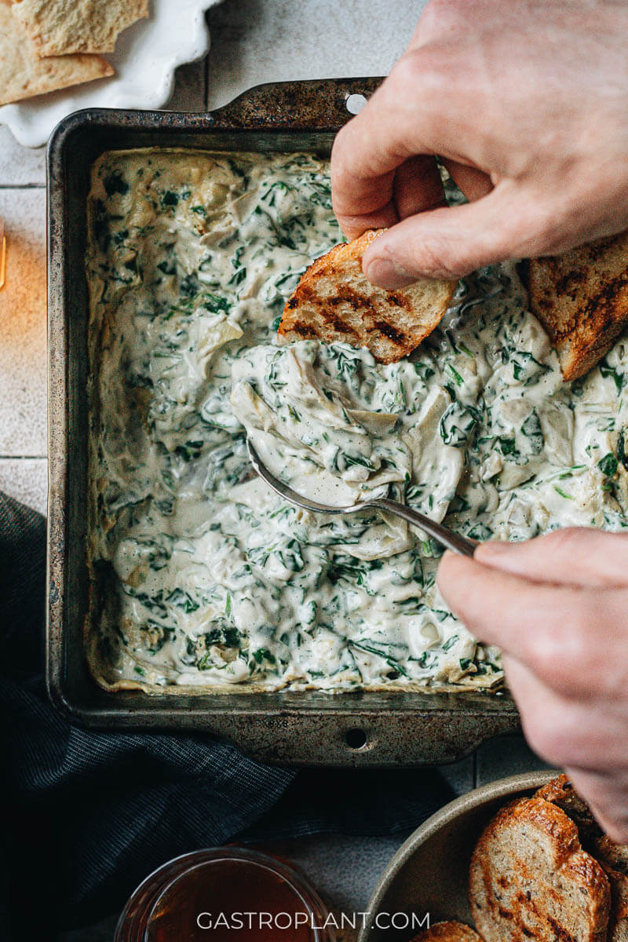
**Question:** Estimate the metal baking pan at column 66, row 658's real width, not how big it looks in the image. Reply in plain English.
**Answer:** The metal baking pan at column 66, row 658 is approximately 24.0 centimeters in width.

**Question:** will need to grip the grilled bread slice at column 362, row 304, how wide is it
Reply in plain English.
**Answer:** From the image, the width of the grilled bread slice at column 362, row 304 is estimated at 4.2 centimeters.

**Question:** What's the distance between the metal baking pan at column 66, row 658 and the grilled bread slice at column 362, row 304? Reply in plain English.
**Answer:** As the crow flies, the metal baking pan at column 66, row 658 to the grilled bread slice at column 362, row 304 is 16.7 centimeters.

